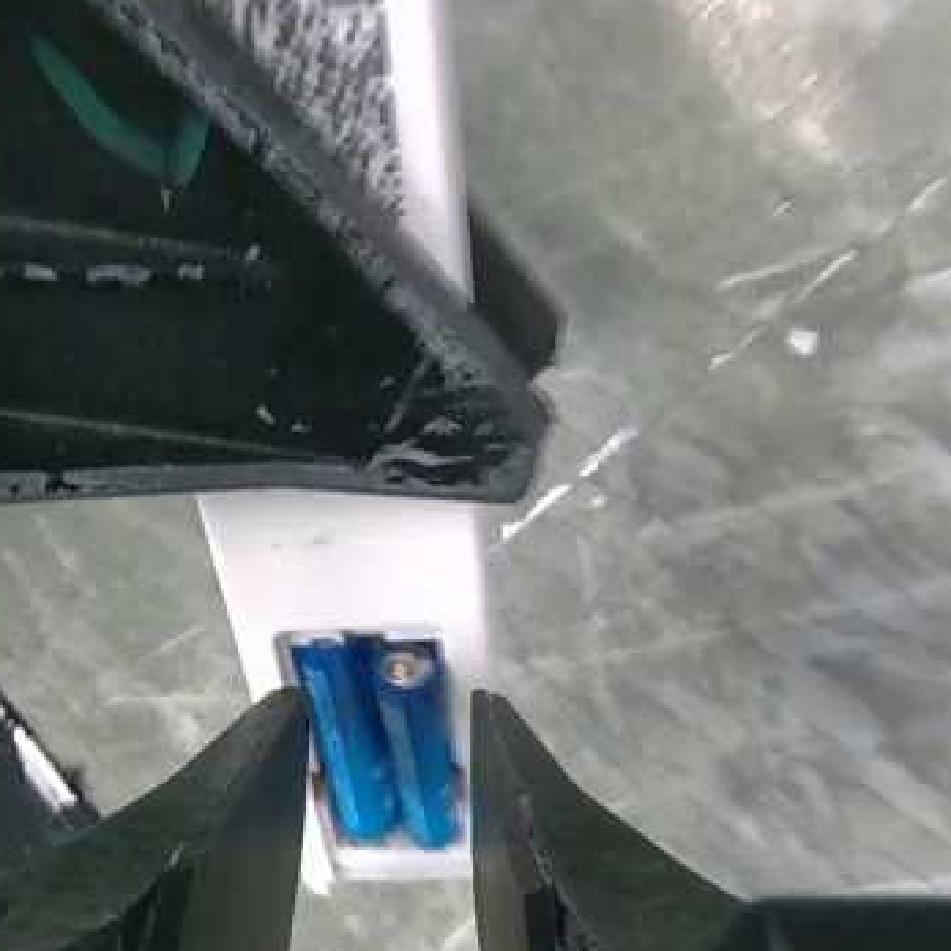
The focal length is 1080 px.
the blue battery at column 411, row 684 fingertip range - 0.7 centimeters
